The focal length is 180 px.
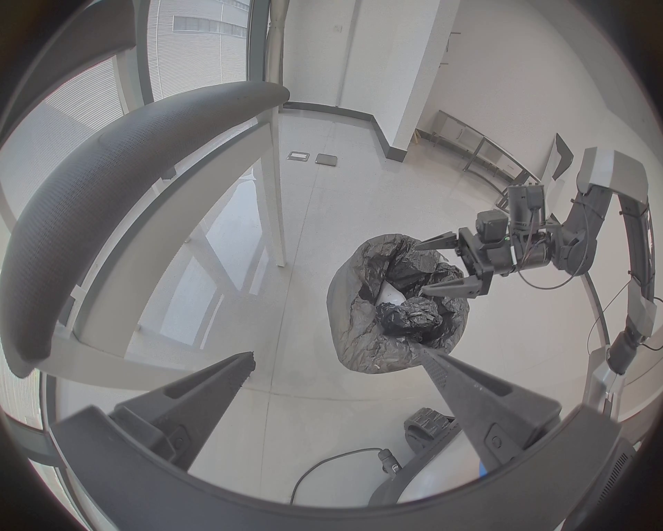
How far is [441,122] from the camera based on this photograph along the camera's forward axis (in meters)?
1.510

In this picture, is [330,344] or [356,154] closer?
[330,344]

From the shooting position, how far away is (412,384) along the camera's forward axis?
400mm

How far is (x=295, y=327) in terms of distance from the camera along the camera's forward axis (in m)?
0.443

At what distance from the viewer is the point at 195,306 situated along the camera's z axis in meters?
0.416

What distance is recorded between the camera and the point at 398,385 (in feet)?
1.300

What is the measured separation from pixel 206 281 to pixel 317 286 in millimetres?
335

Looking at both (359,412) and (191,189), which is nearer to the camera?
(191,189)

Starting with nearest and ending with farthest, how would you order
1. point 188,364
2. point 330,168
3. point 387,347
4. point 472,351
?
point 387,347 → point 188,364 → point 472,351 → point 330,168

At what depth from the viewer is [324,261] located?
570mm

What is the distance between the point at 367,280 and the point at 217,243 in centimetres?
51.3

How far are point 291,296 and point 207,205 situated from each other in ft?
1.227

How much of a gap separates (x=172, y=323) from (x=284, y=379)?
0.345 metres

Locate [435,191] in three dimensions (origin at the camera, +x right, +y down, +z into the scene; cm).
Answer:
(67.5, -49.0, 100.5)

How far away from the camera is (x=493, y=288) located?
0.642 meters

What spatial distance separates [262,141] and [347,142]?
128.3 cm

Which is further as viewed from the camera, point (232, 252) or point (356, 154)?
point (356, 154)

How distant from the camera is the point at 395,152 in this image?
1105 mm

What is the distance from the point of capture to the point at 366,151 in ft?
3.762

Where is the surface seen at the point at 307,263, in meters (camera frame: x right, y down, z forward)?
(-0.076, -0.011, 0.555)

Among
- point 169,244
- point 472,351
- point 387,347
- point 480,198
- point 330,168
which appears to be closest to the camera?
point 169,244

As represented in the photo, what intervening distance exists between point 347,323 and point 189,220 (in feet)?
0.708

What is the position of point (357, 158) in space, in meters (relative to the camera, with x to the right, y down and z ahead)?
(0.166, -0.700, 1.043)
